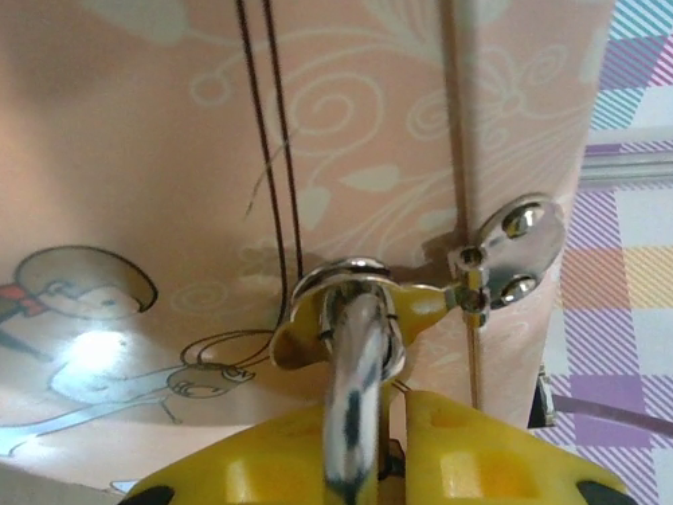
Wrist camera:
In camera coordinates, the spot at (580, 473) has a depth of 64 millimetres.
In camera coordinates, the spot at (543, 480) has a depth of 64 millimetres.
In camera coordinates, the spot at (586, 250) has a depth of 738 millimetres.
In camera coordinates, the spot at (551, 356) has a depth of 704 millimetres.
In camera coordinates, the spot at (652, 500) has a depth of 621 millimetres.
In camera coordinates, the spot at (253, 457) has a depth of 72 millimetres.
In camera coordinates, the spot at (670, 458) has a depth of 629 millimetres.
